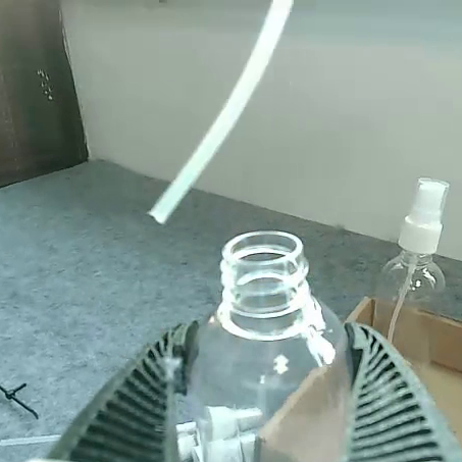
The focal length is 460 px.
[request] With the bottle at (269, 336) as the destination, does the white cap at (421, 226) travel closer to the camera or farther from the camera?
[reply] Closer
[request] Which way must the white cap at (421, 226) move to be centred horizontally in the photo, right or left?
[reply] Left
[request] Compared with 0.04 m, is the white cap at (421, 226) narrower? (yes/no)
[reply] Yes
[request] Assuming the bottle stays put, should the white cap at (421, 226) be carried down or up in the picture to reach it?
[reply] Down
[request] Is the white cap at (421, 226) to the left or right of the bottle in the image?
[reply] Right
